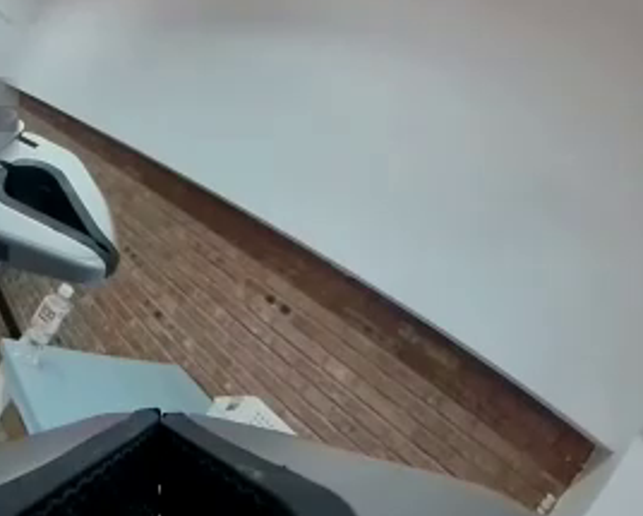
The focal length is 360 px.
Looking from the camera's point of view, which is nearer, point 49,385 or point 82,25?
point 49,385

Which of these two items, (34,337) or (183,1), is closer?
(34,337)

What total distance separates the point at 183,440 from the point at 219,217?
4.721 ft

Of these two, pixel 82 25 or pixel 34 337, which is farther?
pixel 82 25

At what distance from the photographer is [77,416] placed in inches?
24.00

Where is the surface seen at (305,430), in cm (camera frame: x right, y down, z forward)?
(-2.3, 54.5, 114.8)

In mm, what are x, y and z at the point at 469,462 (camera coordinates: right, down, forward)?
(447, 557, 1025)

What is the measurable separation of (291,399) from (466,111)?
1082 millimetres

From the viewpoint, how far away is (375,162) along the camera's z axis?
1235 millimetres

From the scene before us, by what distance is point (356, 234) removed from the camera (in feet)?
3.870

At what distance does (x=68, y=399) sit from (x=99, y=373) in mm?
193

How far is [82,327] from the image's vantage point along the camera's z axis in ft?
4.798

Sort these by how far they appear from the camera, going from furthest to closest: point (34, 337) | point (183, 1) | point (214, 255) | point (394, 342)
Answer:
point (183, 1) → point (214, 255) → point (394, 342) → point (34, 337)

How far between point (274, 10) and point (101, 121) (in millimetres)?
1129

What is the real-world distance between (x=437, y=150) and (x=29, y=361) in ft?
4.226

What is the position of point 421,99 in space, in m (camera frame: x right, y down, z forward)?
(0.365, -0.525, 1.263)

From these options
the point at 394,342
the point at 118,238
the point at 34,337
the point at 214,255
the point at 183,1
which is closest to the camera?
the point at 34,337

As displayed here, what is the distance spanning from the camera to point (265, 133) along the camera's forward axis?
4.527 ft

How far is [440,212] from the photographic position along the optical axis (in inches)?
44.87

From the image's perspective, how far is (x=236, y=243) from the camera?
4.625ft

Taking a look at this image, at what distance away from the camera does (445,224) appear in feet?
3.702

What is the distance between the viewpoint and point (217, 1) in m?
1.744

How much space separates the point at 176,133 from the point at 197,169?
0.897ft
